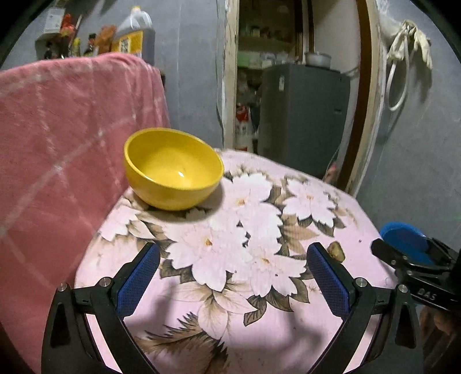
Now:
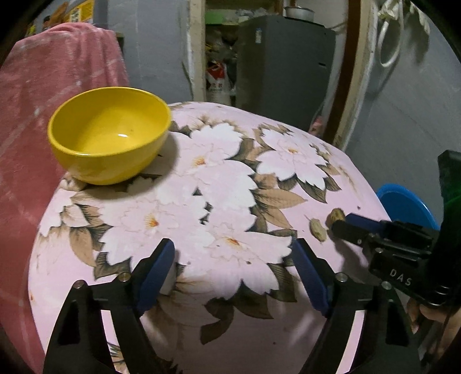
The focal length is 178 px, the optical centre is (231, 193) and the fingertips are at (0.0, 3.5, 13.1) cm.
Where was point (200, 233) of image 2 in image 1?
[243, 253]
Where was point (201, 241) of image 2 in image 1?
[243, 258]
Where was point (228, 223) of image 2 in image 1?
[262, 248]
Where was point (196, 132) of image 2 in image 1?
[237, 178]
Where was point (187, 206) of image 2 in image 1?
[232, 233]
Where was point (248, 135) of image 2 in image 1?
[277, 184]
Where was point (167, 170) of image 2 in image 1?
[216, 206]
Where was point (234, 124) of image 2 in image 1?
[266, 173]
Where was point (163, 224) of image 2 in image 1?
[216, 244]
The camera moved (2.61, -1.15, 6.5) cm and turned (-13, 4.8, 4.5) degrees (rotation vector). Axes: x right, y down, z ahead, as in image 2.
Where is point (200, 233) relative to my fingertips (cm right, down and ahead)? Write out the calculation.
Same point in image 1: (243, 253)
Lens distortion: small
Without the rotation = (243, 253) rotated by (13, -4.8, -4.5) degrees = (231, 210)
Shift in x = 231 - 200 = 31 px
Pixels from centre = 231 - 231 = 0 px
Depth = (focal length × move right - pixels from centre × move ahead) / shift = (178 × 2.61 - 0 × 6.5) / 31 = (464.58 - 0) / 31 = 464.58 / 31 = 15.0 cm
Right of the camera ≈ -2.7 cm
Down from the camera ≈ 3.5 cm
Offset = (right, down, depth) - fingertips = (-2.7, 3.5, 15.0) - (0.0, 3.5, 13.1) = (-2.7, 0.0, 1.9) cm
If I closed now, would that point be between the fingertips? no
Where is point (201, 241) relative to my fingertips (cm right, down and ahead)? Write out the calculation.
Same point in image 1: (243, 258)
Lens distortion: too large to triangulate
Depth ≈ 14.1 cm
Right of the camera ≈ -2.5 cm
Down from the camera ≈ 4.0 cm
Offset = (right, down, depth) - fingertips = (-2.5, 4.0, 14.1) - (0.0, 3.5, 13.1) = (-2.5, 0.5, 1.0) cm
If I closed now, would that point be between the fingertips? maybe
